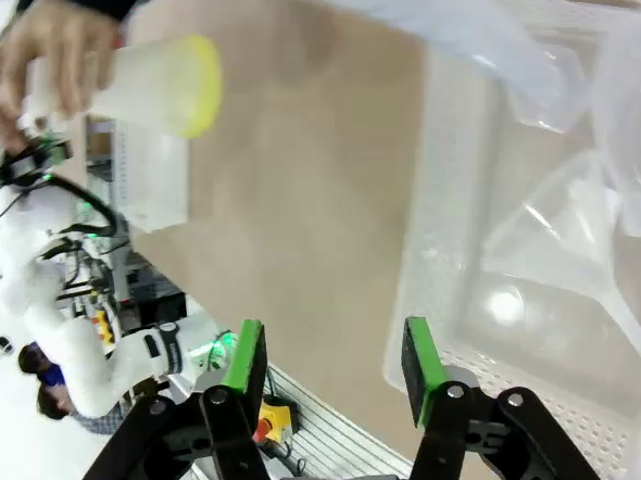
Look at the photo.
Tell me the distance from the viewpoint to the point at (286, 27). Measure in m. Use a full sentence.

From the viewpoint of this photo, the point at (286, 27) is 0.416 m away.

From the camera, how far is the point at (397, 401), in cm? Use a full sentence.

The point at (397, 401) has a depth from the camera of 38.3 cm.

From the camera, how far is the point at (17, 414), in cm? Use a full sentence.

The range from the camera to the point at (17, 414) is 199.3 cm.

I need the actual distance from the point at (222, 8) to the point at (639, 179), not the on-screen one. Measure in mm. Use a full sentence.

Taking depth into account, the point at (222, 8) and the point at (639, 179) are 558 mm apart.

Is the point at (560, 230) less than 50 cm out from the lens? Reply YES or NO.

YES

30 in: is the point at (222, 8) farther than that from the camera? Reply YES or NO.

NO

